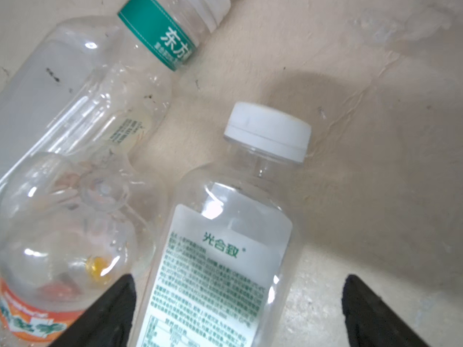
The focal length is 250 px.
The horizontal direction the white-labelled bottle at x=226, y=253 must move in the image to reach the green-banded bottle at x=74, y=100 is left.
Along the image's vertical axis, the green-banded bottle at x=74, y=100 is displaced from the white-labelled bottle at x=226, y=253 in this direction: up.
